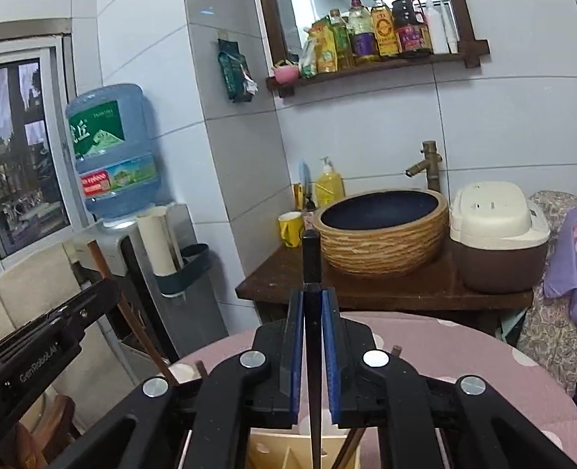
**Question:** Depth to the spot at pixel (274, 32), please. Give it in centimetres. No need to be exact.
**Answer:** Roughly 98 centimetres.

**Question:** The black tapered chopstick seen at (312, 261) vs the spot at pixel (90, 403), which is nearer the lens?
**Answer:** The black tapered chopstick seen at (312, 261) is the nearer one.

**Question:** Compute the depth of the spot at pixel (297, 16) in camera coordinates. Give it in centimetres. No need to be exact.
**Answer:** That's 95 centimetres.

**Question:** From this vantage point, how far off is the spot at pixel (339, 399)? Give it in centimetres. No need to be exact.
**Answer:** It's roughly 7 centimetres from the lens.

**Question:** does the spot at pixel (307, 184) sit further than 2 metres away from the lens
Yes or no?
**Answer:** No.

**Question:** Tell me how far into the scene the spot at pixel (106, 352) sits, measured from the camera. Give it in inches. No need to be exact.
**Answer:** 39 inches from the camera.

